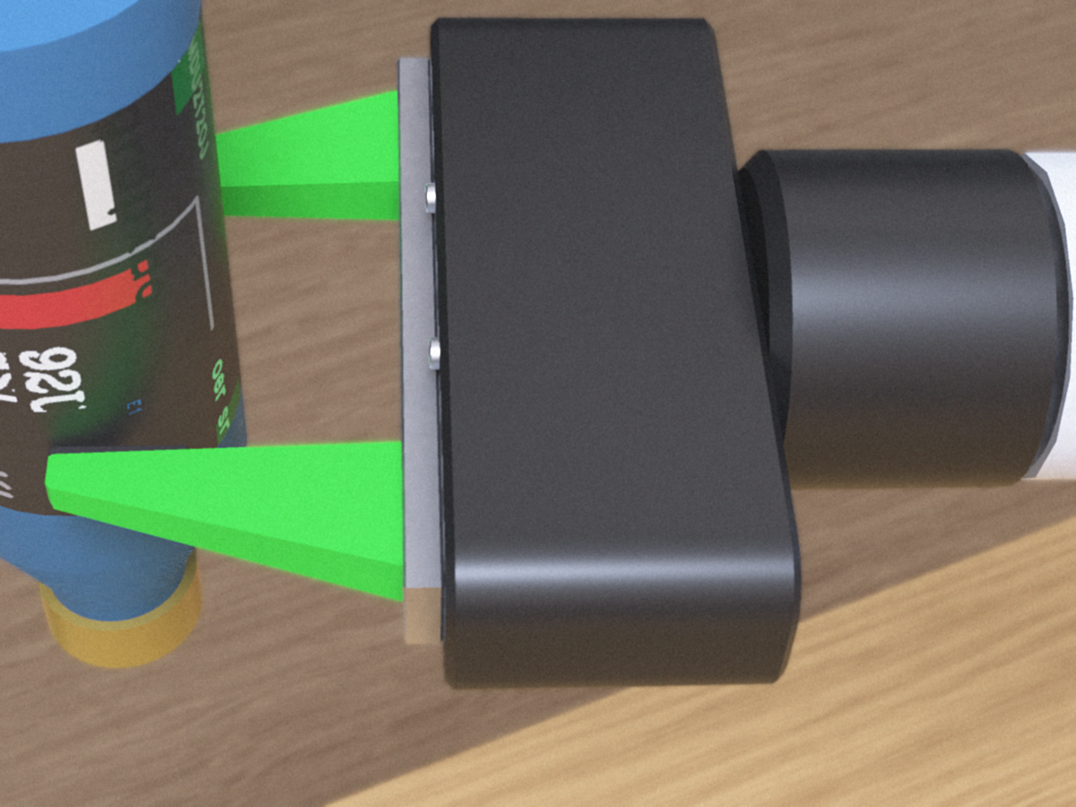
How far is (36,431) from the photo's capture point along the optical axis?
30.3cm

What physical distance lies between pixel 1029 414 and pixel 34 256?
6.01 inches

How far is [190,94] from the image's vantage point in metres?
0.276

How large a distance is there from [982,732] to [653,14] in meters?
1.602

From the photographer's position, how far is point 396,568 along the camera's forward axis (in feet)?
0.961

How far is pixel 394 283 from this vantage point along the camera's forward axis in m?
1.867

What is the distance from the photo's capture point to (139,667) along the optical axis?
1551mm

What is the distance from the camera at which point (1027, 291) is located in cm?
30.7

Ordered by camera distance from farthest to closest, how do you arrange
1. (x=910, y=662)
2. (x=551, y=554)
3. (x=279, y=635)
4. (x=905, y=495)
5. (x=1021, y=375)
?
(x=905, y=495)
(x=279, y=635)
(x=910, y=662)
(x=1021, y=375)
(x=551, y=554)

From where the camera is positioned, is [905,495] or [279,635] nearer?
[279,635]

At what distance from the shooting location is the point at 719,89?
0.345 m

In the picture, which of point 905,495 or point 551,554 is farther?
point 905,495

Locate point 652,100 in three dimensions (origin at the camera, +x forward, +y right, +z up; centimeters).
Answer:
(34.2, 2.0, 5.2)

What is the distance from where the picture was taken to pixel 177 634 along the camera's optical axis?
1.242 feet

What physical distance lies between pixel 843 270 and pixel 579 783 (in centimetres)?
37.8

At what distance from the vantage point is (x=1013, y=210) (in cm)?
31.1

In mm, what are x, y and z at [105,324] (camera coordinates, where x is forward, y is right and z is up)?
(288, -63, 11)

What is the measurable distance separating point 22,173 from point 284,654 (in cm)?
133.1

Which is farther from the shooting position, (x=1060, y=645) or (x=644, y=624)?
(x=1060, y=645)

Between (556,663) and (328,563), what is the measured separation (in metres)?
0.037

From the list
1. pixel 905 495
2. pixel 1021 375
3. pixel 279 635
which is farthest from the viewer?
pixel 905 495

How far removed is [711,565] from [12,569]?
1.409 metres

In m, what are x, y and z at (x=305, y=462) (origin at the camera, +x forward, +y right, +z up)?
(0.304, -0.036, -0.009)
